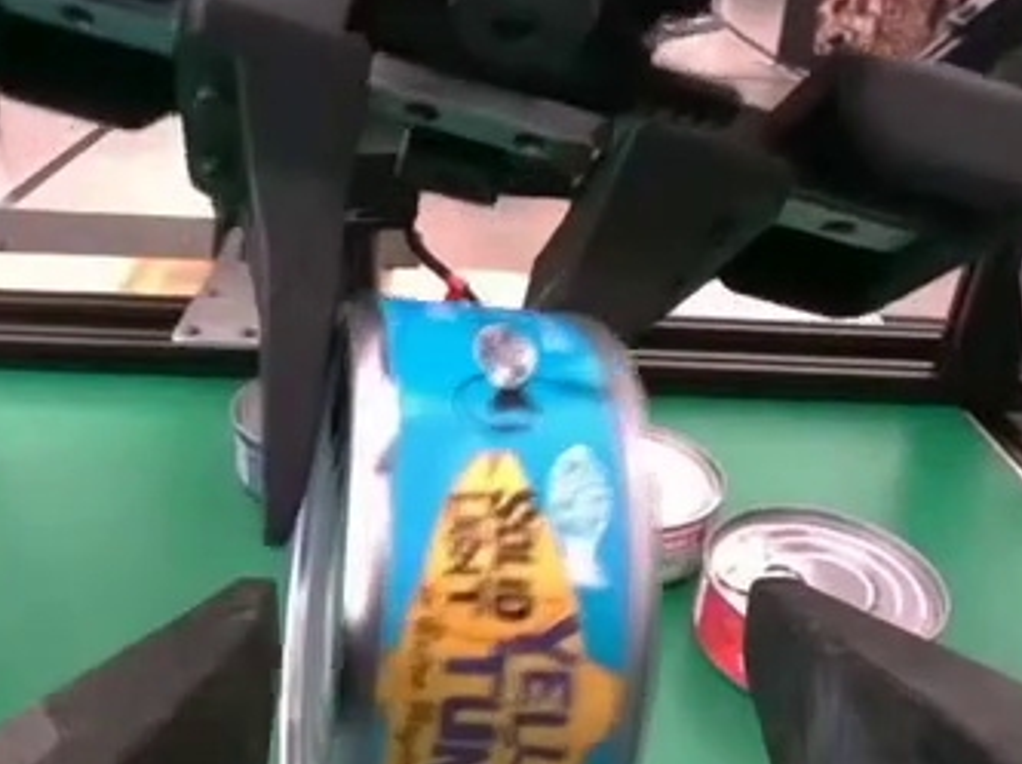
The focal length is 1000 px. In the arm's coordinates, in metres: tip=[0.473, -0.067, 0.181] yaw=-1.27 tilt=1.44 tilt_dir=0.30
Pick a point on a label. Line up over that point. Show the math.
Label: pixel (495, 605)
Going straight down, the gripper lands at: (518, 618)
Offset right in the image ≈ -0.003 m
Offset up in the image ≈ -0.003 m
Image right, in the arm's axes = (cos(yaw), sin(yaw)) = (cos(-1.27), sin(-1.27)) = (0.296, -0.955)
Image up, in the arm's axes = (-sin(yaw), cos(yaw)) = (0.955, 0.296)
Move = offset right · image right + offset up · image up = -0.003 · (0.296, -0.955) + (-0.003) · (0.955, 0.296) = (-0.004, 0.002) m
New position = tip + move = (0.473, -0.067) + (-0.004, 0.002) = (0.469, -0.065) m
Distance to move = √((-0.004)² + 0.002²) = 0.004 m
Lined up before the move (within 0.02 m)? 0.004 < 0.02, so yes
